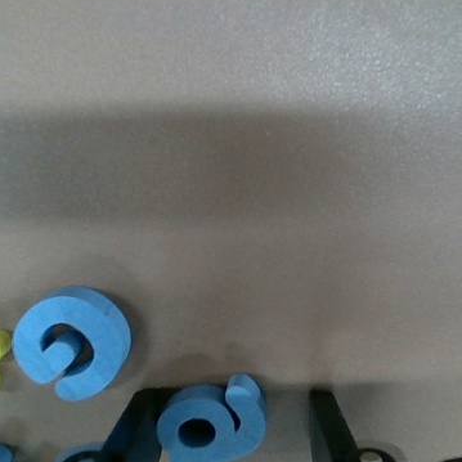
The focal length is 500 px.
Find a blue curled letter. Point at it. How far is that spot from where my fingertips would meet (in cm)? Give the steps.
Where the fingertips would meet: pixel (236, 418), depth: about 16.4 cm
Blue curled letter: pixel (212, 421), depth: about 14.6 cm
Ahead = object depth - fingertip depth = 14.6 - 16.4 = -1.8 cm
Right of the fingertips: about -0.6 cm
Down from the fingertips: about -0.6 cm
Straight-line distance = sqrt(ahead^2 + right^2 + down^2) = sqrt((-1.8)^2 + (-0.6)^2 + (-0.6)^2) = 2.0 cm
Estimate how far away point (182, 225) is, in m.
0.14
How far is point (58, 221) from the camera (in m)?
0.14
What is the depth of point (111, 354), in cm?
14.4
